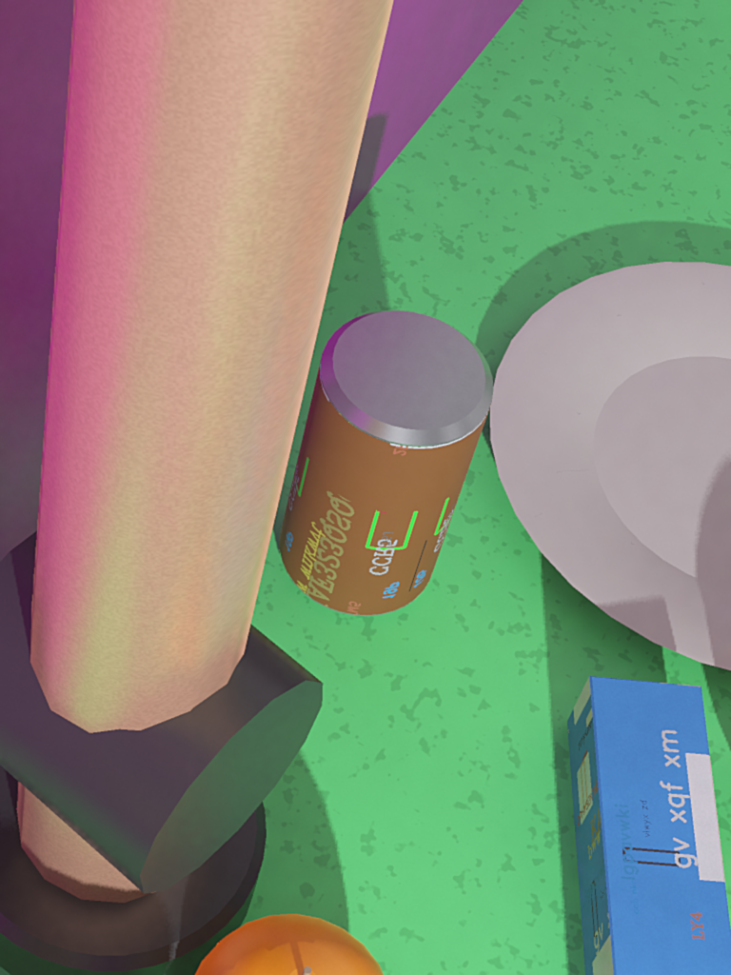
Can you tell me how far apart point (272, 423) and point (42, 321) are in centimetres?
17.8

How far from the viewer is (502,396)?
2.885 ft

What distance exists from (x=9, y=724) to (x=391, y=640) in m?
0.236

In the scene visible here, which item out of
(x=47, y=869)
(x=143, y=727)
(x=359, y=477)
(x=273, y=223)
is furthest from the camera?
(x=359, y=477)

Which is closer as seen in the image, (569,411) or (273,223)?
(273,223)

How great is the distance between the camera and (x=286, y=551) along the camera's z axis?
809mm

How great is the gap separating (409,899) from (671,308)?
335 mm

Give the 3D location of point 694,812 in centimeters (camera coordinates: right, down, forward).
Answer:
(12.3, 12.2, 74.1)

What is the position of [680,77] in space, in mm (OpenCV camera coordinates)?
(169, -220, 1059)

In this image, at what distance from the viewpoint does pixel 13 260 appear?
23.58 inches

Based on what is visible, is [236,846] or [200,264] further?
[236,846]

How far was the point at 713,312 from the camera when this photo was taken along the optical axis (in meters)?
0.940

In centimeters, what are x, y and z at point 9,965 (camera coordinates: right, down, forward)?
(-12.4, 16.6, 68.7)

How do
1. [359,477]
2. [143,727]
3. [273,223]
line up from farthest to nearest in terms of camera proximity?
[359,477] > [143,727] > [273,223]

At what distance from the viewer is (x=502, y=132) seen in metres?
1.008

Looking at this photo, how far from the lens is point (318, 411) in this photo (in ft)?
2.427

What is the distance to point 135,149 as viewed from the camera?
0.411m

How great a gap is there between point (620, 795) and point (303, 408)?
0.776 ft

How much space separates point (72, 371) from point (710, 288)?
0.528 m

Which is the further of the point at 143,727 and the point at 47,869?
the point at 47,869

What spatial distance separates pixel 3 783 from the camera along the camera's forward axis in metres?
0.702

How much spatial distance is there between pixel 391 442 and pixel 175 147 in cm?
32.2

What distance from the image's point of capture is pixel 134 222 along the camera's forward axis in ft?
1.399
